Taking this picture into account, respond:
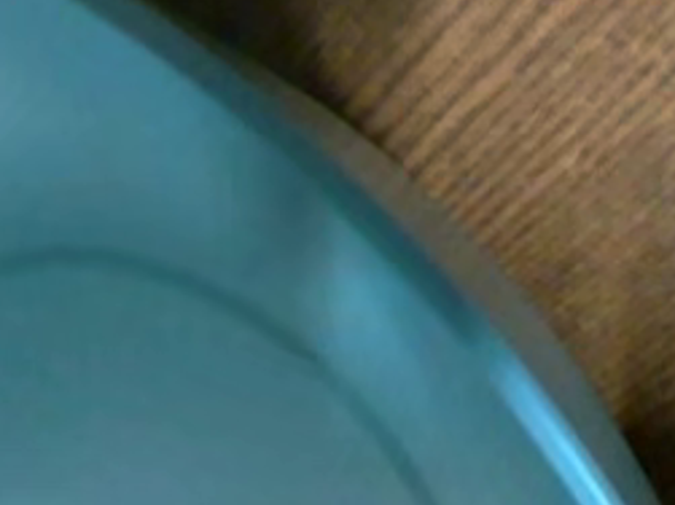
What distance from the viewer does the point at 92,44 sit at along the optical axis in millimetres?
104

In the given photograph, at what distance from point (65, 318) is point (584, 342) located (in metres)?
0.072

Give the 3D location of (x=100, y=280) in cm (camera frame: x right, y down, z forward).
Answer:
(-3.1, 0.4, 12.3)

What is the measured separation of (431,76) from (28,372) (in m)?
0.075

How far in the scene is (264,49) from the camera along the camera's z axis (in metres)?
0.109

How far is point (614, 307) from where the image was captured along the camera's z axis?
95 millimetres

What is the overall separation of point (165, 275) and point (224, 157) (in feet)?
0.072

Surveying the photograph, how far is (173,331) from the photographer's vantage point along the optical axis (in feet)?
0.394

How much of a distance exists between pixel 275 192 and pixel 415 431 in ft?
0.107

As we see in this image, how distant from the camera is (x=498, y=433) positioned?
96mm

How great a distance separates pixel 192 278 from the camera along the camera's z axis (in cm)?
11.5

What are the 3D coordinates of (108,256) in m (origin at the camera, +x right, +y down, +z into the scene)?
(-0.029, 0.001, 0.121)

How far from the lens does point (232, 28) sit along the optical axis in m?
0.111

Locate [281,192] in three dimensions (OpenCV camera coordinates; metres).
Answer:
(-0.006, -0.007, 0.101)

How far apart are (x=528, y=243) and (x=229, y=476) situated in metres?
0.054

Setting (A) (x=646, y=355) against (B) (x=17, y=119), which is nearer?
(A) (x=646, y=355)

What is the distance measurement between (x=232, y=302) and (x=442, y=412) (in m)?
0.031

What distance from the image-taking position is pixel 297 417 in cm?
11.4

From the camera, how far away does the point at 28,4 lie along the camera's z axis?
10.4 cm

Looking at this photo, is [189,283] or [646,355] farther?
[189,283]
